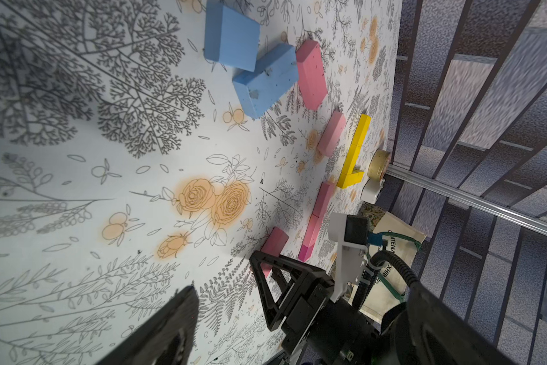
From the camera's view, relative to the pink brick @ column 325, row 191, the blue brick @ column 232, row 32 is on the left.
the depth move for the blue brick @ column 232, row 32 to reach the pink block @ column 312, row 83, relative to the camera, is farther
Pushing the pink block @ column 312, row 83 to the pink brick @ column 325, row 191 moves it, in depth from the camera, farther
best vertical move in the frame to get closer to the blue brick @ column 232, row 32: up
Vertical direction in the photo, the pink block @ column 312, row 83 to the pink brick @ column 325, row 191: down.
